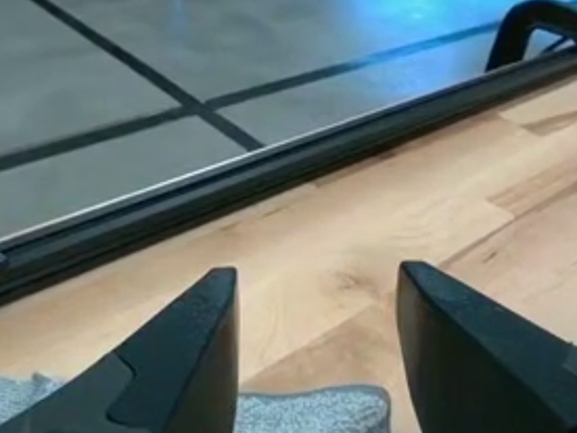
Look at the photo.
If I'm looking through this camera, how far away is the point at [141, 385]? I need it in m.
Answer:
0.066
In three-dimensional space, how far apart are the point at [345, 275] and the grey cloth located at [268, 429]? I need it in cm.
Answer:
12.3
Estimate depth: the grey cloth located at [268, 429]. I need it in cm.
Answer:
24.3
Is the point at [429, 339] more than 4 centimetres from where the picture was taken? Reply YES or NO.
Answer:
YES
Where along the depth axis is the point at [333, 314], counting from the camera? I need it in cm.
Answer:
32.6
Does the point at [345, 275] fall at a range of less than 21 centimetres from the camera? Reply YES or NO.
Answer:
NO
